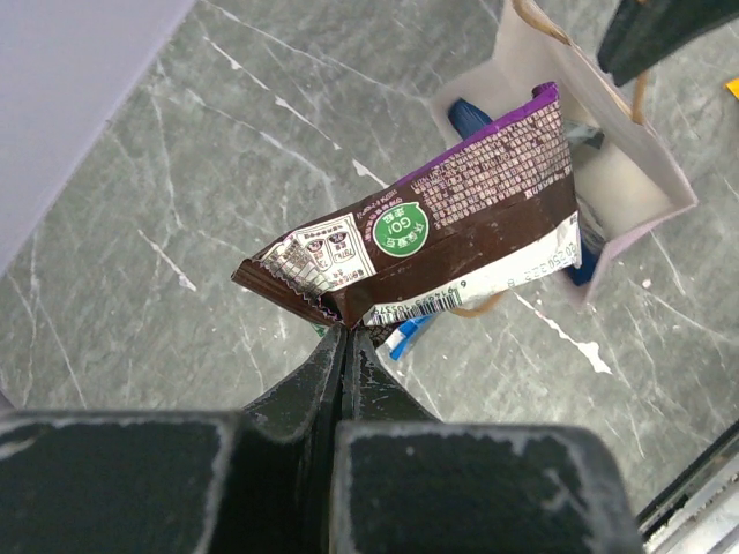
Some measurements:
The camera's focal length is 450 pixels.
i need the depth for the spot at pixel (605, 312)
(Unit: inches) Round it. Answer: 17 inches
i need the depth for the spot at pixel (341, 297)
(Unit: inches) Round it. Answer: 5 inches
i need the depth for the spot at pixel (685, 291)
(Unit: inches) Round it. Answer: 16 inches
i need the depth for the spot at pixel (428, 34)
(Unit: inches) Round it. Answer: 18 inches
